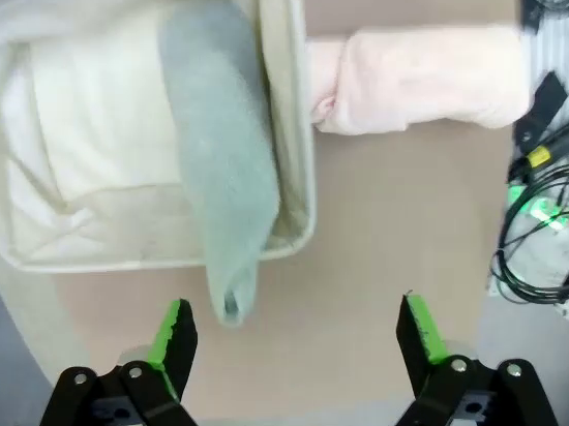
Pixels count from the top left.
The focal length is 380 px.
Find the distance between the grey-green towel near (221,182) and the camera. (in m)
0.221 m
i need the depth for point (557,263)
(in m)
0.495 m
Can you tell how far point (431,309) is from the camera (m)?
0.491 m
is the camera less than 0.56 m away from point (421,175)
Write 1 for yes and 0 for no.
1
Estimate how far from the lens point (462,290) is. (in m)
0.482 m
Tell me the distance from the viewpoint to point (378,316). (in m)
0.484 m
